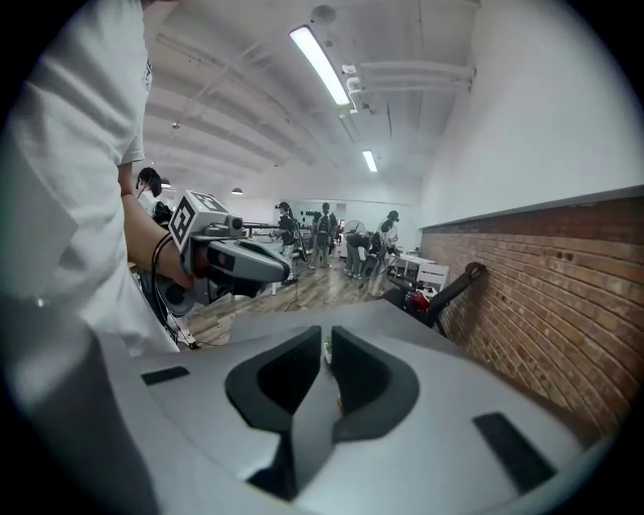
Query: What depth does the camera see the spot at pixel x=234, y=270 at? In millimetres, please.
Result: 170 mm
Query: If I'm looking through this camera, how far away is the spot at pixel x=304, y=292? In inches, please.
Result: 102.7 in
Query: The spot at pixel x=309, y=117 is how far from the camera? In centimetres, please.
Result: 261.8 cm
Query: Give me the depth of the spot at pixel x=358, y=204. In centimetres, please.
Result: 503.3 cm
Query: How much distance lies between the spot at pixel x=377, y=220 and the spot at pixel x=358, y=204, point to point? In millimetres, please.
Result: 869 mm
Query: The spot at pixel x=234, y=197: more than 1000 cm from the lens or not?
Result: No
